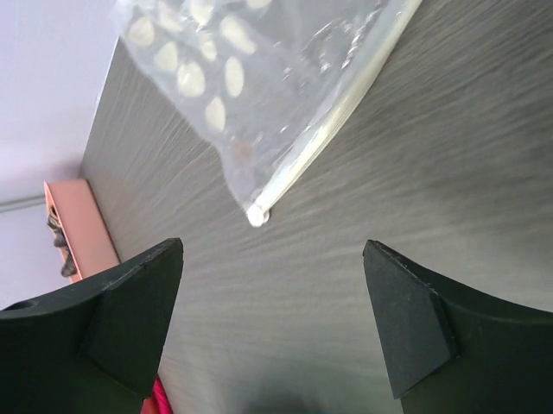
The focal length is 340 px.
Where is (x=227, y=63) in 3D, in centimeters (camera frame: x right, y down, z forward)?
(-4.1, -11.8, 27.7)

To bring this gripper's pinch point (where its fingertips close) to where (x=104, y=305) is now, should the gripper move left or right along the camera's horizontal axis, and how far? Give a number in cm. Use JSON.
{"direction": "left", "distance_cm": 4.0}

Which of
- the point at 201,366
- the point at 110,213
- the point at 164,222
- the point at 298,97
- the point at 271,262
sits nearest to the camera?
the point at 298,97

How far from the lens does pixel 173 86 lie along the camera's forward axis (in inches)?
14.08

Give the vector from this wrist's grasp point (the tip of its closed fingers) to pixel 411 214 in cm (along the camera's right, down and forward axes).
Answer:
(7.7, -1.4, 3.8)

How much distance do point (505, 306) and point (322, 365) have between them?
0.24 meters

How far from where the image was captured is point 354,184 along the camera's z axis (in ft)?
0.69

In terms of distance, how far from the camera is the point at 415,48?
0.16 metres

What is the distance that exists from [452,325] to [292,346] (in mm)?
261

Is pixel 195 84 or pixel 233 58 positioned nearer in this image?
pixel 233 58

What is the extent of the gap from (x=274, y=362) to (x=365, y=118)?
26.5 centimetres

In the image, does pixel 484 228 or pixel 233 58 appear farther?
pixel 233 58

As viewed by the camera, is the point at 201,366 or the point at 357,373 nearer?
the point at 357,373

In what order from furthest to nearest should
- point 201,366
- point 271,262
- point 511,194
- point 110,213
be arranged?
point 110,213, point 201,366, point 271,262, point 511,194

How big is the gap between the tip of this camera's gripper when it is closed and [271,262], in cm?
15.7

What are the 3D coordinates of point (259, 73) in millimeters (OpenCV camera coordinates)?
(-14, -99, 252)

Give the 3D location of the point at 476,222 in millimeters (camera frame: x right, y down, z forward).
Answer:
(96, 8, 163)

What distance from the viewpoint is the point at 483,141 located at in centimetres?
15.1

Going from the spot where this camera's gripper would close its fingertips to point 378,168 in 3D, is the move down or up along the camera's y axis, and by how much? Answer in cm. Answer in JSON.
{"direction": "up", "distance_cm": 4.0}

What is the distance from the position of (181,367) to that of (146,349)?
569 millimetres

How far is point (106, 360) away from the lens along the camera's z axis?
0.08m

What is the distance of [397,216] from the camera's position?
19.4cm

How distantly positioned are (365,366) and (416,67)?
0.20 m

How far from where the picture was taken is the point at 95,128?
2.081 ft

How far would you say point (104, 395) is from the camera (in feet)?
0.28

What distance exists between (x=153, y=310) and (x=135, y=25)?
384 millimetres

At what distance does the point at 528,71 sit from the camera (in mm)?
134
